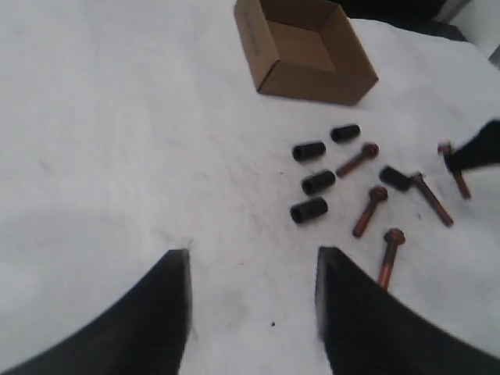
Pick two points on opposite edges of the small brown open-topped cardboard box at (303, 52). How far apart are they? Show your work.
Physical span ≈ 15.9 cm
Opposite edges: (245, 52), (365, 52)
Span in the image = 365 - 245 = 120 px
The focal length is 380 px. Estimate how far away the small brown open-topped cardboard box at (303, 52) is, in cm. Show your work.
Distance = focal length * physical span / span in the image = 380 * 15.9 / 120 = 50.4 cm
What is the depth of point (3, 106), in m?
0.302
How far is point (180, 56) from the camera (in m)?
0.421
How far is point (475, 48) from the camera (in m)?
0.818
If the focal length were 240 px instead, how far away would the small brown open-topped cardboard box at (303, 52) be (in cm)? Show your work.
Distance = focal length * physical span / span in the image = 240 * 15.9 / 120 = 31.8 cm
